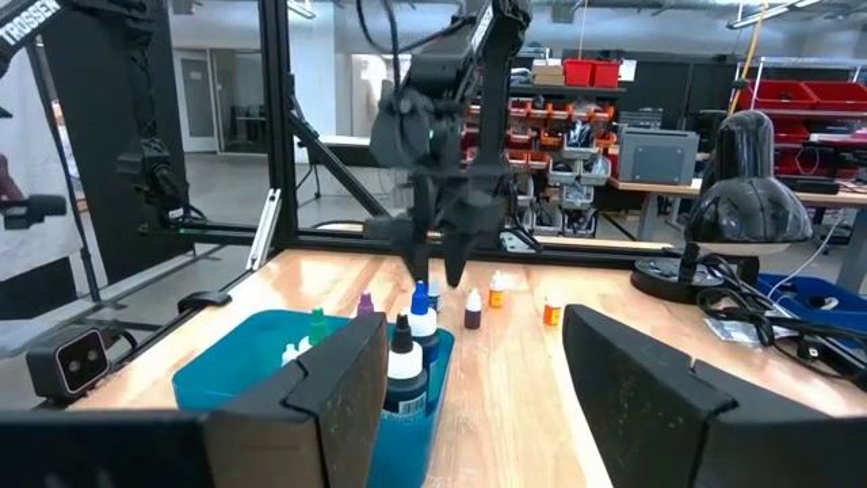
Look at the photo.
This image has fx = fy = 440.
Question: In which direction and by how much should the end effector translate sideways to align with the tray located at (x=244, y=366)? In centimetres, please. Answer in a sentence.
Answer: Relative to the jaws, the side-to-side position of the tray located at (x=244, y=366) is 17.3 centimetres to the left.

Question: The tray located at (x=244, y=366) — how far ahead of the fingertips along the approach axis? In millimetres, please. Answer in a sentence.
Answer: The gripper's remaining advance to be level with the tray located at (x=244, y=366) is 216 millimetres.

